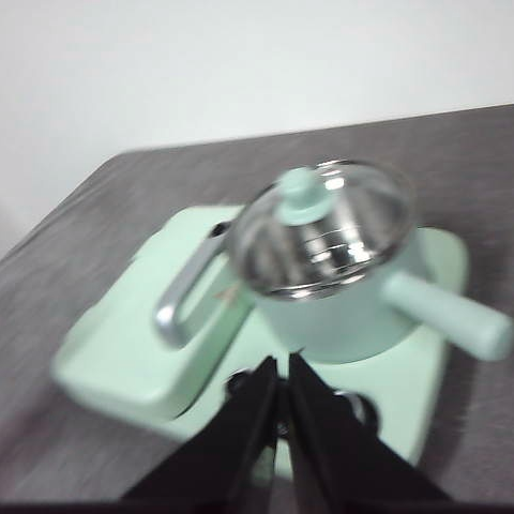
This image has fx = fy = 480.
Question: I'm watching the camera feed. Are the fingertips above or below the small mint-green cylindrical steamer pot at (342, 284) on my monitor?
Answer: below

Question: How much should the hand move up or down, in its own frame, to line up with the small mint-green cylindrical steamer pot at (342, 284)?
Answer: down by 6.6 cm

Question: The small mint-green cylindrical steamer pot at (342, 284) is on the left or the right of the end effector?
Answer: right

